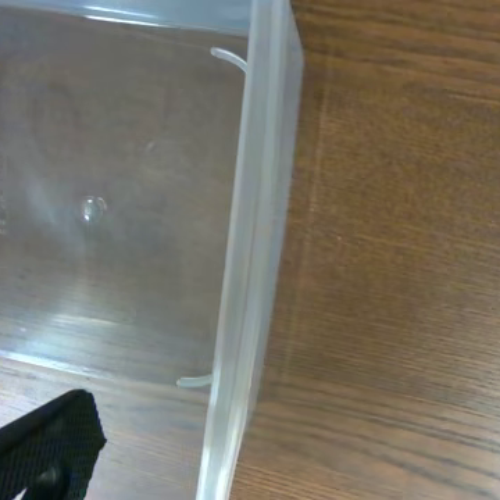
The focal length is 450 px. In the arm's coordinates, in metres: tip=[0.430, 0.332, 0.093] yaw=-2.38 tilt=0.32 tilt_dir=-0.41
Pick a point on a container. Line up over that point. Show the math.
Container: at (84, 120)
Going straight down, the gripper lands at: (340, 297)
Offset right in the picture: about -0.115 m
Offset up in the picture: about 0.076 m
Picture right, in the arm's axes = (cos(yaw), sin(yaw)) = (cos(-2.38), sin(-2.38)) = (-0.724, -0.690)
Picture up, in the arm's axes = (-sin(yaw), cos(yaw)) = (0.690, -0.724)
Move = offset right * picture right + offset up * picture up = -0.115 * (-0.724, -0.690) + 0.076 * (0.690, -0.724) = (0.136, 0.024) m
Target = tip + move = (0.430, 0.332) + (0.136, 0.024) = (0.566, 0.356) m
Distance to move = sqrt(0.136^2 + 0.024^2) = 0.138 m
Lined up already (within 0.02 m)? 0.138 >= 0.02, so no
